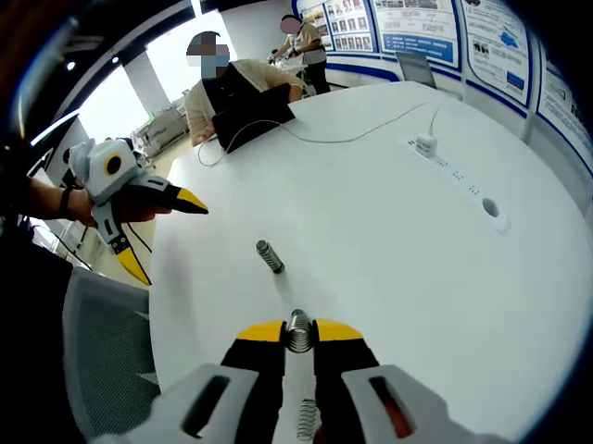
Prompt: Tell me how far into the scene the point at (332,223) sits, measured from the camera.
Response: Approximately 10.3 in.

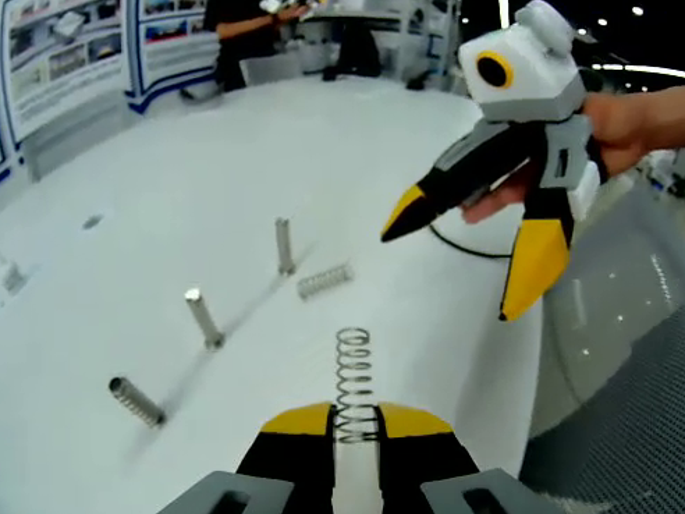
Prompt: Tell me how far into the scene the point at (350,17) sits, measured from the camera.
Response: Approximately 69.0 in.

